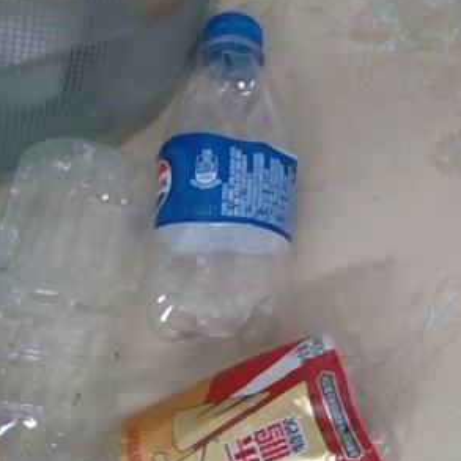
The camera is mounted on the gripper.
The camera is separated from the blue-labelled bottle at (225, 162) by 26.4 centimetres.
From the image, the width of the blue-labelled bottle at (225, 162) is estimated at 6.0 centimetres.
